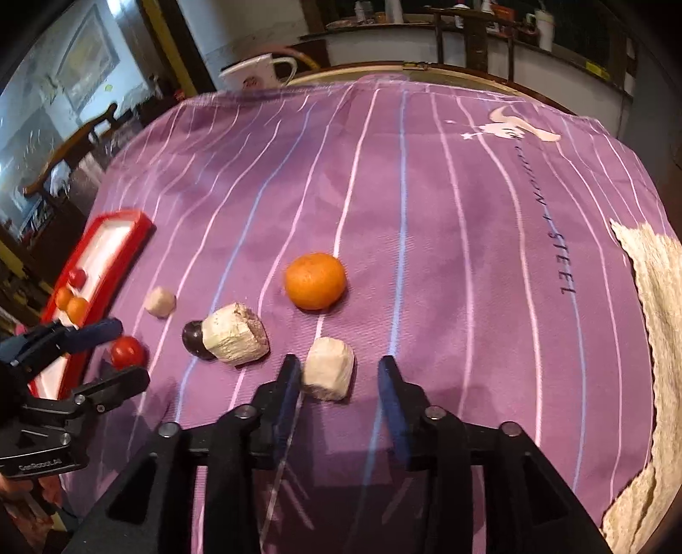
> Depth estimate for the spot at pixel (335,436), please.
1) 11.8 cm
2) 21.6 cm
1
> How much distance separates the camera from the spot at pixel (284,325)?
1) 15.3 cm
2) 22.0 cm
1
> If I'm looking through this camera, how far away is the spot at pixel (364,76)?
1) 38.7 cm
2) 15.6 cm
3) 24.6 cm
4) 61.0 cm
1
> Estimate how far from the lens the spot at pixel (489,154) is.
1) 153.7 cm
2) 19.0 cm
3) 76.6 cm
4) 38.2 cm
2
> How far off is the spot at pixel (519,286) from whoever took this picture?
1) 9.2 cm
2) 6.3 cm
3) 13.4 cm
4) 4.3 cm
3
